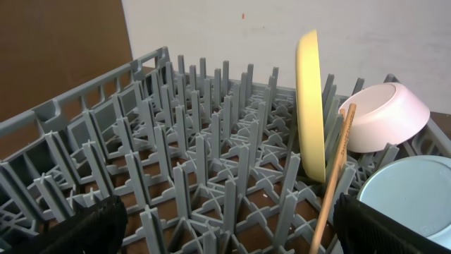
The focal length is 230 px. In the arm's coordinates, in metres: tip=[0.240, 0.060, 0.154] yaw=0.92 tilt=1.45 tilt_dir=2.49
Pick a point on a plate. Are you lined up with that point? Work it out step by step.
Plate: at (312, 106)
Spot straight below the gripper: below the image
Offset right in the image ≈ 0.077 m
Offset up in the image ≈ 0.120 m
Image right, in the arm's axes = (cos(yaw), sin(yaw)) = (cos(0.92), sin(0.92)) = (0.606, 0.796)
Image up, in the arm's axes = (-sin(yaw), cos(yaw)) = (-0.796, 0.606)
Move = offset right * image right + offset up * image up = 0.077 * (0.606, 0.796) + 0.120 * (-0.796, 0.606) = (-0.049, 0.134) m
New position = tip + move = (0.240, 0.060) + (-0.049, 0.134) = (0.191, 0.194) m
Distance to move = sqrt((-0.049)^2 + 0.134^2) = 0.143 m
Lined up (within 0.02 m)? 0.143 >= 0.02, so no
